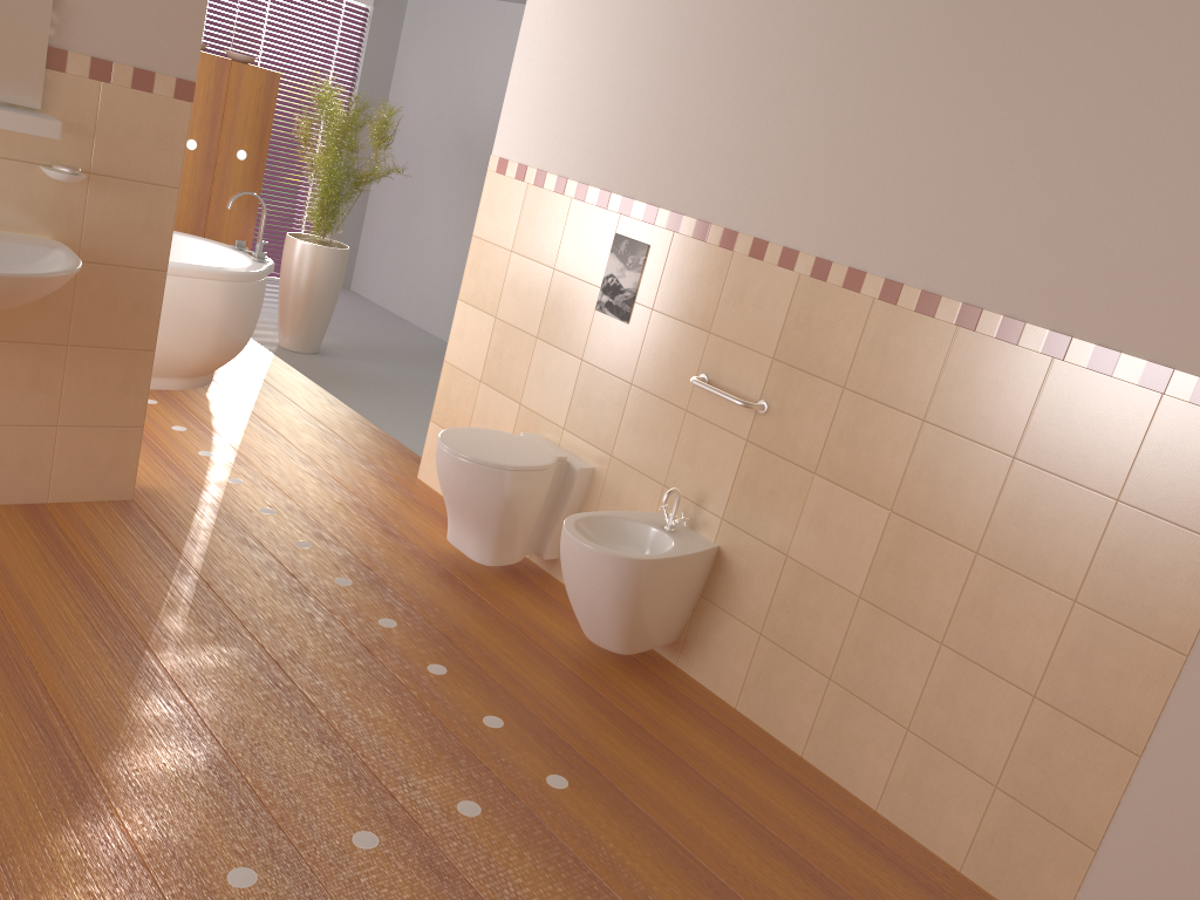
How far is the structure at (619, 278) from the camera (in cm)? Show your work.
Edge pixels: (633, 239), (612, 317)
True span ≈ 28.0 cm
Span in pixels = sqrt((633 - 612)^2 + (317 - 239)^2) = 81 px
Focal length ≈ 1040 px
Depth = focal length * true span / span in pixels = 1040 * 28.0 / 81 = 359.5 cm
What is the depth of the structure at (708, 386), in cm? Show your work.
Edge pixels: (691, 376), (767, 410)
True span ≈ 25.9 cm
Span in pixels = sqrt((767 - 691)^2 + (410 - 376)^2) = 83 px
Depth = focal length * true span / span in pixels = 1040 * 25.9 / 83 = 324.5 cm
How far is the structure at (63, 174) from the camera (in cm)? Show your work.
Edge pixels: (41, 170), (86, 176)
True span ≈ 13.1 cm
Span in pixels = sqrt((86 - 41)^2 + (176 - 170)^2) = 45 px
Depth = focal length * true span / span in pixels = 1040 * 13.1 / 45 = 302.8 cm
